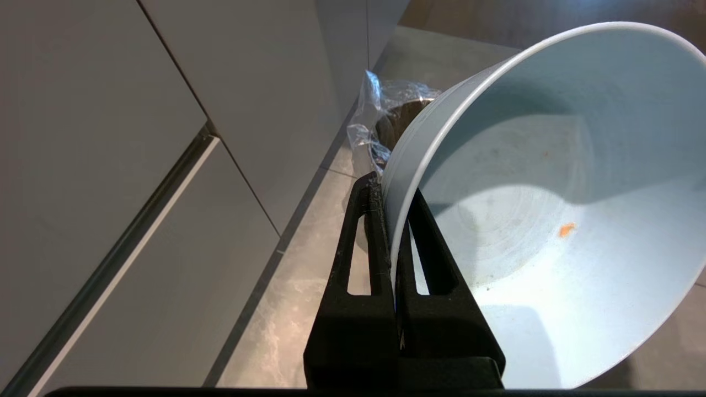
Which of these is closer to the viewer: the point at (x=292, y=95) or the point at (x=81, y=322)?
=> The point at (x=81, y=322)
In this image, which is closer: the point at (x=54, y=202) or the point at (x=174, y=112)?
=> The point at (x=54, y=202)
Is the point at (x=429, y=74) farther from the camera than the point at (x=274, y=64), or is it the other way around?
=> The point at (x=429, y=74)
